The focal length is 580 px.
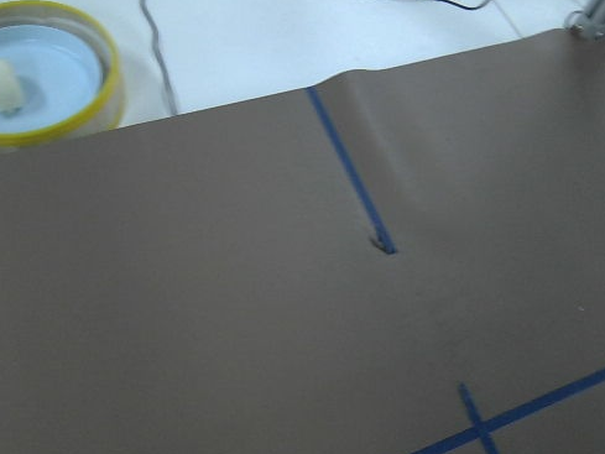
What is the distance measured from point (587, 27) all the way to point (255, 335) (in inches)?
22.80

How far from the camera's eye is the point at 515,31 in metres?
0.81

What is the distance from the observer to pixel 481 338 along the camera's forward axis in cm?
51.4

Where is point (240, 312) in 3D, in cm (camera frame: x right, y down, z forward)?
(-5.4, 7.5, 50.1)

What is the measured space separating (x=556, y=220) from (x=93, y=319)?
0.46 metres

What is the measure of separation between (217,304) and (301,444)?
13.8 centimetres

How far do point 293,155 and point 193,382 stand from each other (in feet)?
0.82

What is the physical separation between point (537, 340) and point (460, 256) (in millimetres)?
103

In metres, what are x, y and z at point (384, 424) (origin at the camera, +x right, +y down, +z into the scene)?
(0.067, 0.162, 0.465)

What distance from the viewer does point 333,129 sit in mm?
617

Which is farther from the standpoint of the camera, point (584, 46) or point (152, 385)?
point (584, 46)

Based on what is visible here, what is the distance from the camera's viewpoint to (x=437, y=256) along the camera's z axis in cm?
55.2

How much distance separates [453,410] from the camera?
47.8 cm

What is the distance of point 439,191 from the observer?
23.29 inches

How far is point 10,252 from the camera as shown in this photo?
19.84 inches

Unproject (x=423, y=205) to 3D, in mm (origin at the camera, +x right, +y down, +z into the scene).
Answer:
(122, -21, 580)

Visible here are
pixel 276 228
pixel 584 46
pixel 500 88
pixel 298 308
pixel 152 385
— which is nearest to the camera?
pixel 152 385

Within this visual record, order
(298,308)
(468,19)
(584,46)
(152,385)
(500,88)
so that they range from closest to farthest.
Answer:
1. (152,385)
2. (298,308)
3. (500,88)
4. (584,46)
5. (468,19)

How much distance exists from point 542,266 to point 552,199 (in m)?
0.08

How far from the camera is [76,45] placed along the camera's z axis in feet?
2.07

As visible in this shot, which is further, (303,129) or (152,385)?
(303,129)

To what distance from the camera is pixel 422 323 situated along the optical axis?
0.52 m
